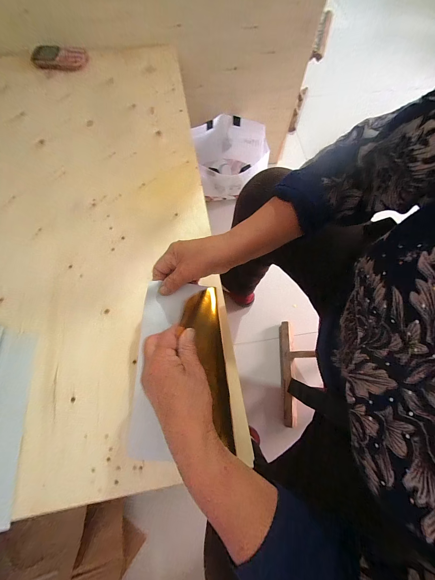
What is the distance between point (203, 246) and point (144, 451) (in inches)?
11.75

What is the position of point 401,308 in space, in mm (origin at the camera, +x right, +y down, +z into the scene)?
(162, 16, 201)

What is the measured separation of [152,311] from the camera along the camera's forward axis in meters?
0.32

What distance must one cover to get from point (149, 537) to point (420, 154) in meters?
0.97

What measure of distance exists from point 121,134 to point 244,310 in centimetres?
60.6

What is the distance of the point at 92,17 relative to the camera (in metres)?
0.59

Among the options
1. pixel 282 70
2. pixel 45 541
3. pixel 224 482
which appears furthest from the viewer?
pixel 282 70

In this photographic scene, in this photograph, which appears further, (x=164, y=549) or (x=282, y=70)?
(x=282, y=70)

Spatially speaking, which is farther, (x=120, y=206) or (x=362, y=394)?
(x=120, y=206)

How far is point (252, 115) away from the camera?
857 millimetres

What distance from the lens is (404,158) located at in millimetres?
221

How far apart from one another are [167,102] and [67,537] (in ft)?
3.59

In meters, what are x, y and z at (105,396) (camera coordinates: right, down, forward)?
(-0.171, 0.162, 0.349)

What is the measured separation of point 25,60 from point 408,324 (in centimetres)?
101.5

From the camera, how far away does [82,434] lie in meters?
0.33

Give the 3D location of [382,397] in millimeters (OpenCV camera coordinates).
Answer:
(144, 94, 200)

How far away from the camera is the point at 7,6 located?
0.55 metres

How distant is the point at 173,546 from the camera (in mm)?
619

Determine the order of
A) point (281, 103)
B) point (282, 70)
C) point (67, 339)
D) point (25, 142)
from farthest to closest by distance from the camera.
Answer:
point (281, 103)
point (282, 70)
point (25, 142)
point (67, 339)

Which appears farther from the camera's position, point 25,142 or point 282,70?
point 282,70

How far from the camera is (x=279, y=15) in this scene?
2.120ft

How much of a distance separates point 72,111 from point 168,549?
1.13m

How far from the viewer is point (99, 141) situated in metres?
0.51
